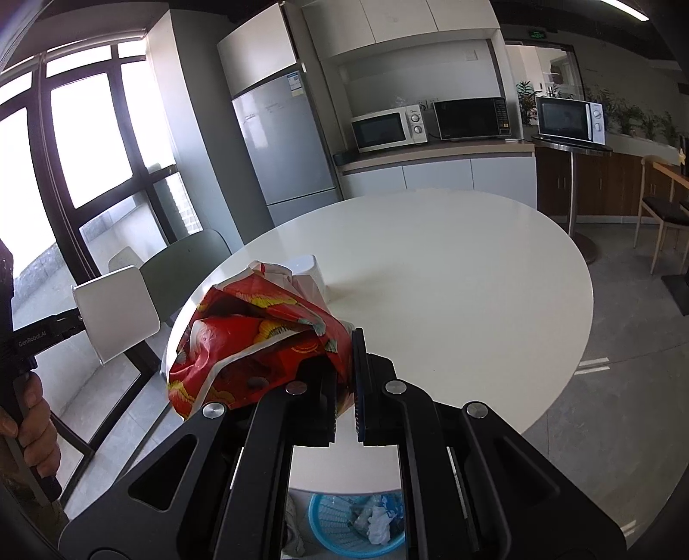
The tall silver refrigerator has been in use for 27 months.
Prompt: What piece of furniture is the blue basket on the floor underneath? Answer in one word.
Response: Table

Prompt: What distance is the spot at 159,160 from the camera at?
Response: 148.4 cm

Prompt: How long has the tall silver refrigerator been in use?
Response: 27 months

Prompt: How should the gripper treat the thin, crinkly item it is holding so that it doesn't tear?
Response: Grip it gently

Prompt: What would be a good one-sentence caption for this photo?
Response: A gripper holds a crumpled red wrapper over a round white table in a kitchen area.

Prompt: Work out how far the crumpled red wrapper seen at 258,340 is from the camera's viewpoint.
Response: 8.6 cm

